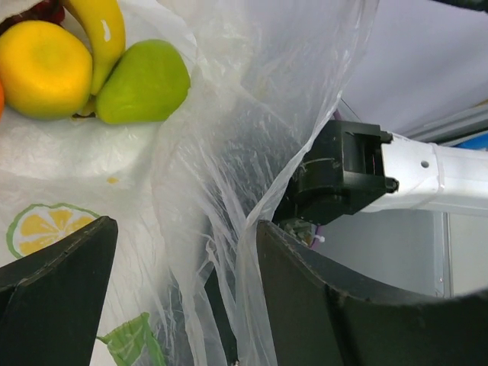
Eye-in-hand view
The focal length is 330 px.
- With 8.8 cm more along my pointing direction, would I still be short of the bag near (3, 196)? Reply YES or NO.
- NO
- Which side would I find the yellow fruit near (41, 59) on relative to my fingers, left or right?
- left
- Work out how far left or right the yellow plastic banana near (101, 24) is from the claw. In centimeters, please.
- left: 7.4 cm
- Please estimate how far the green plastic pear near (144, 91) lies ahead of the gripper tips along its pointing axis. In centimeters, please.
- 16.8 cm
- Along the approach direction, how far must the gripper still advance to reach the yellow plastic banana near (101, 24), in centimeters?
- 18.9 cm
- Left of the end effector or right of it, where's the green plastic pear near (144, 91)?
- left
